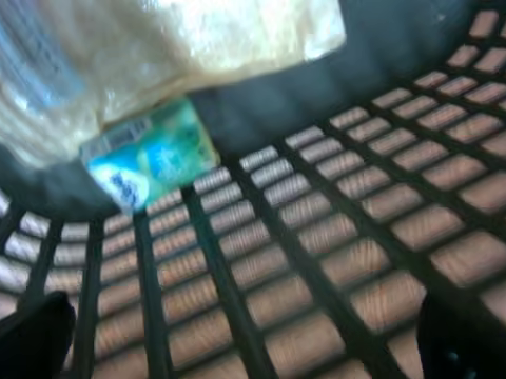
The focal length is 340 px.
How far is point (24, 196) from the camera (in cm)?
22.6
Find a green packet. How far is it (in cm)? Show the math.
Location: (148, 157)
Opposite edges: (98, 183), (203, 127)
Span in pixels = √((203 − 98)² + (183 − 127)²) = 119 px
Physical span ≈ 7.4 cm
Distance from the camera = focal length × physical span ÷ span in pixels = 340 × 7.4 ÷ 119 = 21.1 cm
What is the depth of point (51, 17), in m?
0.177
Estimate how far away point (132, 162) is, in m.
0.209
